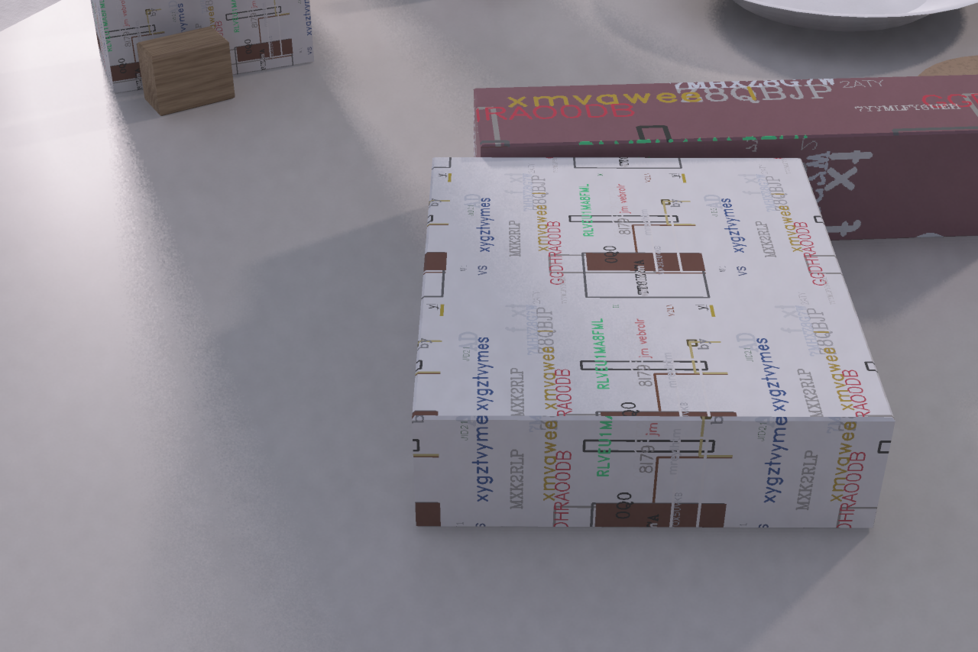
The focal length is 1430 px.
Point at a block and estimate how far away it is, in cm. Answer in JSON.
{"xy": [186, 70], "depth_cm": 59.6}
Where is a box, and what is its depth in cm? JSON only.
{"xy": [639, 350], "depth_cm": 39.9}
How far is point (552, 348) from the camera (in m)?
0.399
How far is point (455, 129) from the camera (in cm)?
59.2
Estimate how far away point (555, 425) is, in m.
0.375
